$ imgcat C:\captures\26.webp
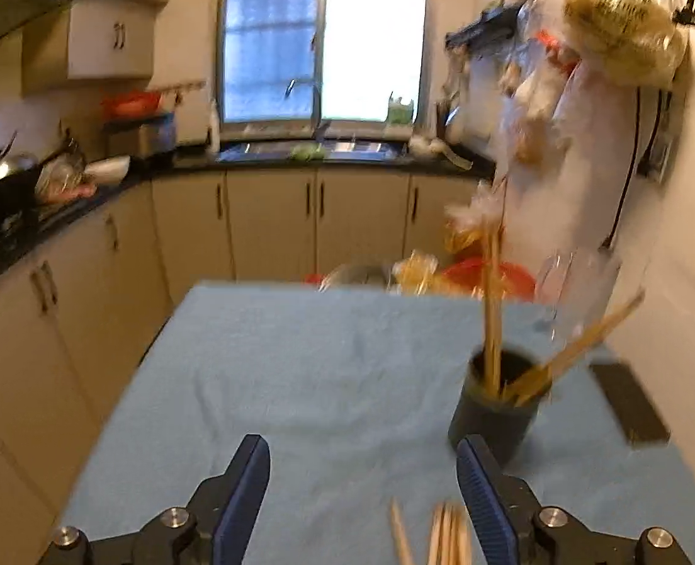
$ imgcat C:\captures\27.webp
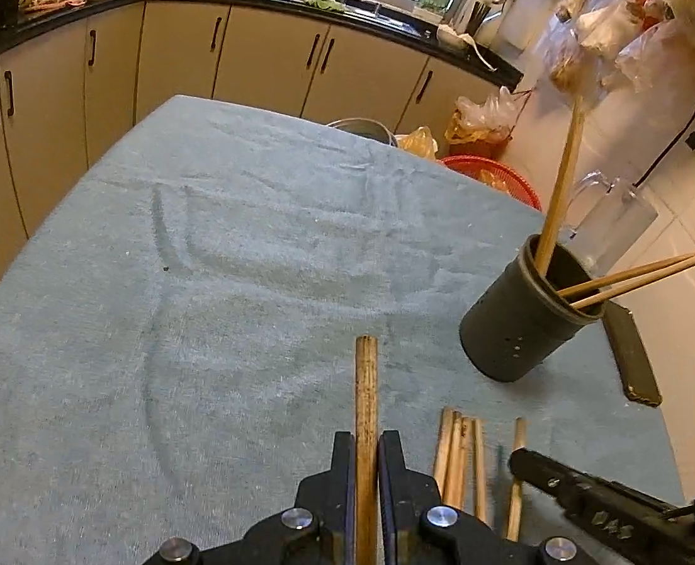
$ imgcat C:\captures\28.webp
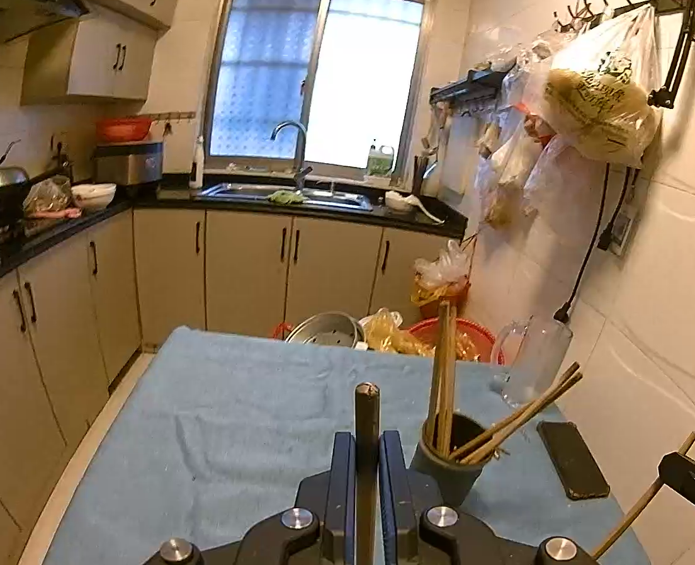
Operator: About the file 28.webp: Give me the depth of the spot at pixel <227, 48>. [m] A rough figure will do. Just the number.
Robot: 1.87
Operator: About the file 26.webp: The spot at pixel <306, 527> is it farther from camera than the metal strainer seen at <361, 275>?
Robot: No.
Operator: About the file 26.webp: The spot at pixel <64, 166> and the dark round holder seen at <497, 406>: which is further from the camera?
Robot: spot at pixel <64, 166>
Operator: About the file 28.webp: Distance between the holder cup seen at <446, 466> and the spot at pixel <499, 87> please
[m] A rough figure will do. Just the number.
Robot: 1.35
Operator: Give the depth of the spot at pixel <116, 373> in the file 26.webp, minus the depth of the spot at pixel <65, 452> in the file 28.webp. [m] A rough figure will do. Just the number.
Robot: 0.25
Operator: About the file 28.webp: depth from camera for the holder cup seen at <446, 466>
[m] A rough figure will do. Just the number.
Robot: 0.33
